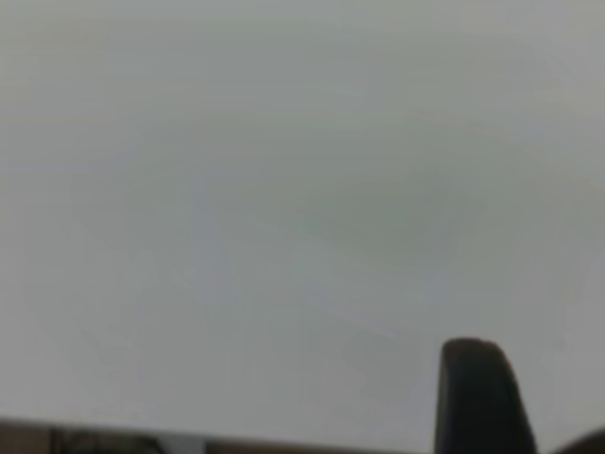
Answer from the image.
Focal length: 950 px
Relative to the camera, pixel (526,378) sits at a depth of forty-seven centimetres.
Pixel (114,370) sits forty-eight centimetres from the camera.
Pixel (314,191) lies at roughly fifty-one centimetres from the camera.
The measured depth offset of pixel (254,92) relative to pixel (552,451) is eight centimetres.
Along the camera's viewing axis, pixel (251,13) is fifty-six centimetres out.
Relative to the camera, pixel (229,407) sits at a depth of forty-seven centimetres.
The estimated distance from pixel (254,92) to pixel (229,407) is eighteen centimetres.
